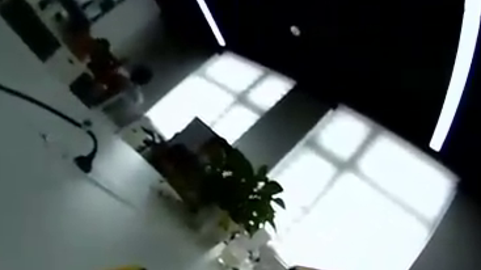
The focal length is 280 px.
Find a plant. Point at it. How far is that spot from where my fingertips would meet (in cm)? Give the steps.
Where the fingertips would meet: pixel (215, 253), depth ≈ 12.4 cm
Plant: pixel (236, 188), depth ≈ 102.6 cm
Ahead = object depth - fingertip depth = 102.6 - 12.4 = 90.2 cm
Right of the fingertips ≈ 6.3 cm
Down from the fingertips ≈ 10.3 cm
Distance = sqrt(ahead^2 + right^2 + down^2) = sqrt(90.2^2 + 6.3^2 + 10.3^2) = 91.0 cm
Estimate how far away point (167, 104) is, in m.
4.235
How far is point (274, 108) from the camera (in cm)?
336.0
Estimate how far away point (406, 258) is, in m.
1.856
